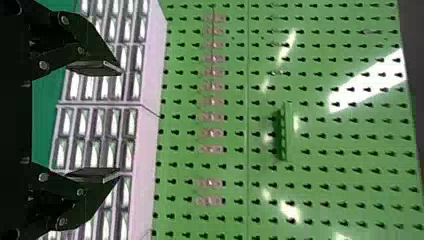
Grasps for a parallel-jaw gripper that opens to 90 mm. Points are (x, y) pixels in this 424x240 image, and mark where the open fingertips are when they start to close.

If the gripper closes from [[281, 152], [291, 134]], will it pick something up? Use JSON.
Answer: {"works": false, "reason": "slips"}

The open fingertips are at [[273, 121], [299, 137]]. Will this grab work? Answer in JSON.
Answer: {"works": true}

